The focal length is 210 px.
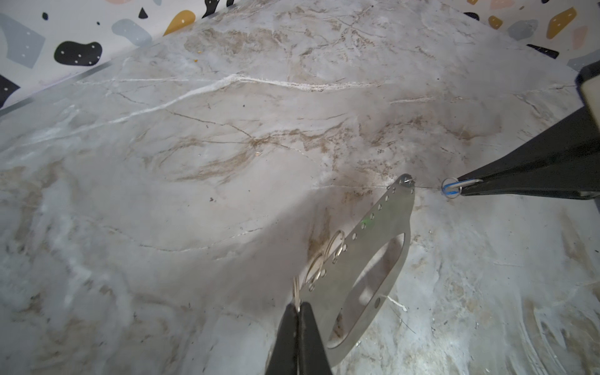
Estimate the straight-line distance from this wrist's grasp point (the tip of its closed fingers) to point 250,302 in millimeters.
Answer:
83

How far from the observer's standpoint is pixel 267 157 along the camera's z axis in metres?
0.221

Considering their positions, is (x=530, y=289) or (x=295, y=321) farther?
(x=530, y=289)

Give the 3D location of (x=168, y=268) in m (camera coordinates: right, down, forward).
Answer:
(-0.102, 0.053, 0.170)

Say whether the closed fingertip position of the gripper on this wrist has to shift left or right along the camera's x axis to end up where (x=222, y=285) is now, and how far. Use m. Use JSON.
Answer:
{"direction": "left", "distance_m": 0.057}

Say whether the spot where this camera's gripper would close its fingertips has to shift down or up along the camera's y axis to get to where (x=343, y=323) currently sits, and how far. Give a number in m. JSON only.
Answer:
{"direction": "down", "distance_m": 0.041}

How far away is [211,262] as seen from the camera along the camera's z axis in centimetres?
17.4

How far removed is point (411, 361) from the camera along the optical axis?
15.8 cm

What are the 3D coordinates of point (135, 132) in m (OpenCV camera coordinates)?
(-0.167, -0.063, 0.219)

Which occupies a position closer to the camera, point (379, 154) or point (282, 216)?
point (282, 216)

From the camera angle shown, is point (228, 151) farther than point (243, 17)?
No

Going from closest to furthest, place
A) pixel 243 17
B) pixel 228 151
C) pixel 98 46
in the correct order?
pixel 228 151, pixel 98 46, pixel 243 17

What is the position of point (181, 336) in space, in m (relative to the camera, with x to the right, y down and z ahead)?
(-0.083, 0.094, 0.152)

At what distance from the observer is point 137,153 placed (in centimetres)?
20.9

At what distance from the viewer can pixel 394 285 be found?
0.180 meters

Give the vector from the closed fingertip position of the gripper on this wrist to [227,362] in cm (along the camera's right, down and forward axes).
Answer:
(-4.8, 5.8, 5.4)

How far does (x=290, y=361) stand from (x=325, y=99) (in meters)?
0.260

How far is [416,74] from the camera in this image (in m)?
0.300

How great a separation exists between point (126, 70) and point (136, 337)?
0.275 metres

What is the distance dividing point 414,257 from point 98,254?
268 millimetres

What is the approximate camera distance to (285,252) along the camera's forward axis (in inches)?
7.20

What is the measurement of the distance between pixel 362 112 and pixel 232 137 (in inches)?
6.28

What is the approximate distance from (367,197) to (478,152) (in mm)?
159

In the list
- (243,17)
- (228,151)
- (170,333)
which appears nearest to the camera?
(170,333)

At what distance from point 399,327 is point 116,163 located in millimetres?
289

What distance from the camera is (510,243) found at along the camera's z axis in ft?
0.675

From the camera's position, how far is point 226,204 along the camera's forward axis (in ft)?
0.642
